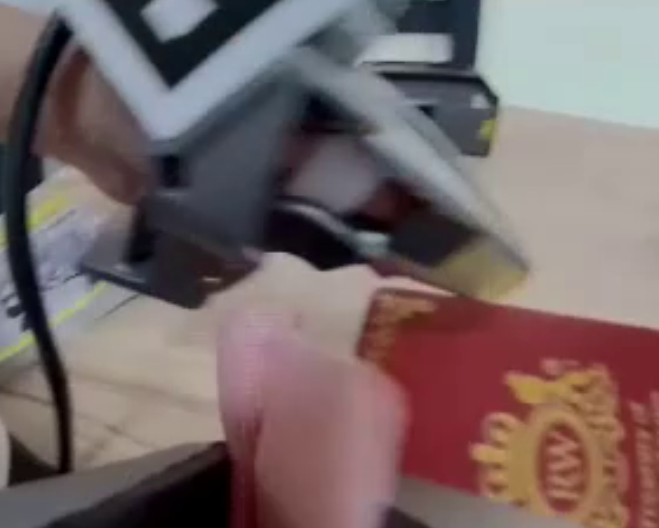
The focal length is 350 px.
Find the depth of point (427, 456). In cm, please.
Approximately 13.6 centimeters.
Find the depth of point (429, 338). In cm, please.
Approximately 18.0 centimeters.
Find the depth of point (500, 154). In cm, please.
Approximately 47.4 centimeters.
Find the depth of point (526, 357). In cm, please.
Approximately 17.0 centimeters.
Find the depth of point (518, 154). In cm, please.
Approximately 47.5 centimeters.
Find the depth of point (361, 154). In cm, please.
Approximately 9.4 centimeters.
